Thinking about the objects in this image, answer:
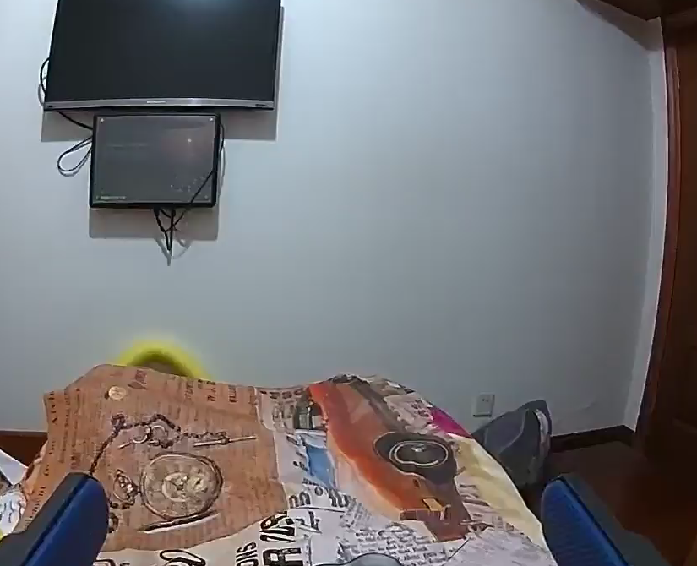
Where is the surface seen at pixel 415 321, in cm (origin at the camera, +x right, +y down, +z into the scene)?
(23.6, 13.4, 182.8)

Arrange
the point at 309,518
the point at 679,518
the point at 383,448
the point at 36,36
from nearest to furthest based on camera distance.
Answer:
the point at 309,518 → the point at 383,448 → the point at 36,36 → the point at 679,518

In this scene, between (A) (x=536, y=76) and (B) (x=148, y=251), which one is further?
(A) (x=536, y=76)

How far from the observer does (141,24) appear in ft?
4.502

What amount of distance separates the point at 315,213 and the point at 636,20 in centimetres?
182.2

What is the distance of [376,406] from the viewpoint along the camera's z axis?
3.324ft

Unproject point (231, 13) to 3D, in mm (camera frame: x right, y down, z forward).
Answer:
(-352, -852, 1449)

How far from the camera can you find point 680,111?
1871mm

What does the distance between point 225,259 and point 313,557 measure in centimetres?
123.5

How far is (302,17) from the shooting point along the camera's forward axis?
5.176 ft

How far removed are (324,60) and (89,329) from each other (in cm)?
116.1

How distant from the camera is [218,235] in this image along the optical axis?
1.600 meters

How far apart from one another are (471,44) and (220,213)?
1.099 metres

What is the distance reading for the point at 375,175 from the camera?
171.6 centimetres

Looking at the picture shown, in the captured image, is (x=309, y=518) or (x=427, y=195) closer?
(x=309, y=518)

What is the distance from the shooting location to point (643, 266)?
2.113 metres

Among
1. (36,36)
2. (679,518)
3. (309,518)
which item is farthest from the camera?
(679,518)

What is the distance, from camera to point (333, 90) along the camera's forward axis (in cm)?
164.0

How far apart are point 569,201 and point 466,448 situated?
1382 mm

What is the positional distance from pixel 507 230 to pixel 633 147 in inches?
31.65

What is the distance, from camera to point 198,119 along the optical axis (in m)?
1.462

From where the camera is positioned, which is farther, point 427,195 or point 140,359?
point 427,195

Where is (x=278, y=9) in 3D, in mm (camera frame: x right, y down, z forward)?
(-211, -877, 1488)
